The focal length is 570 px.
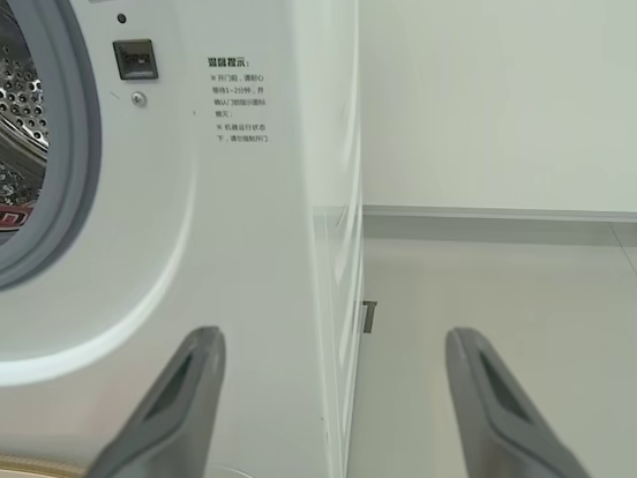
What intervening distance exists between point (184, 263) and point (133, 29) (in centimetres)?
13.2

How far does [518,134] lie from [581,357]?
360mm

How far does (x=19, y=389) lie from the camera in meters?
0.422

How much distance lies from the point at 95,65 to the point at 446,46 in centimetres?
64.9

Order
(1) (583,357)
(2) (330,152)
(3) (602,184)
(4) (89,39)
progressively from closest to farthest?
(4) (89,39) → (2) (330,152) → (1) (583,357) → (3) (602,184)

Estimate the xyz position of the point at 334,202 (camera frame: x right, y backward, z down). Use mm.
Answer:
(11, -427, -26)

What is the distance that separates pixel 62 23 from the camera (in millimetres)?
321

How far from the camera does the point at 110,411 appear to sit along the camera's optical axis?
0.427 meters

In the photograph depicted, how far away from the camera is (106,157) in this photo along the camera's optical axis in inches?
13.89

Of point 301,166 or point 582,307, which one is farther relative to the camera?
point 582,307

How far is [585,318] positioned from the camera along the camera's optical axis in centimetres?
83.5

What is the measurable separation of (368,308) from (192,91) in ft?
2.024

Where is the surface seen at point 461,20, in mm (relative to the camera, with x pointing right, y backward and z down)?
(199, -855, -303)

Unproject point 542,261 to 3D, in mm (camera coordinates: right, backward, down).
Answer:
(385, -982, 39)

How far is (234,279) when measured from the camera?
361 mm

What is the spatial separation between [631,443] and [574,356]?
0.528 ft

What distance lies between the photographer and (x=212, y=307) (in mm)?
373

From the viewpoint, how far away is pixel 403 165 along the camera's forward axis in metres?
0.968

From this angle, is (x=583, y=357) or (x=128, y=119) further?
(x=583, y=357)

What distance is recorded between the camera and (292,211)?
13.25 inches

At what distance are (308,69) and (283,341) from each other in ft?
0.563

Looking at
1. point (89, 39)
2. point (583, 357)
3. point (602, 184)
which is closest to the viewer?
point (89, 39)

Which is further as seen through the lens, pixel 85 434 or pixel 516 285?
pixel 516 285
